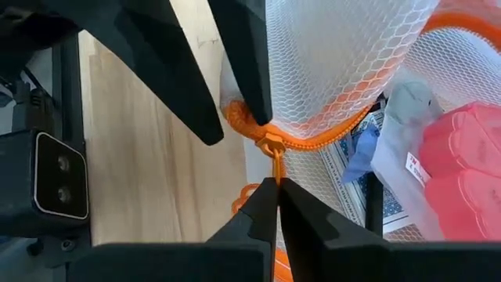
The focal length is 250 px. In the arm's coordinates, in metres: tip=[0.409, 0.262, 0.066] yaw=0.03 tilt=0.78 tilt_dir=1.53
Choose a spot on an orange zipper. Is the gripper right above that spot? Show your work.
Orange zipper: pixel (315, 140)
Spot straight below the gripper: (260, 211)
Error right in the picture ≈ 0.014 m
Error up in the picture ≈ 0.015 m
Picture right, in the arm's axes = (cos(yaw), sin(yaw)) = (cos(0.03), sin(0.03)) = (1.000, 0.030)
Picture up, in the arm's axes = (-sin(yaw), cos(yaw)) = (-0.030, 1.000)
Move = error right × picture right + error up × picture up = 0.014 × (1.000, 0.030) + 0.015 × (-0.030, 1.000) = (0.014, 0.015) m
Goal = tip + move = (0.409, 0.262) + (0.014, 0.015) = (0.423, 0.277) m
Length of the move = √(0.014² + 0.015²) = 0.021 m
Lined up (within 0.02 m)? 0.021 ≥ 0.02, so no
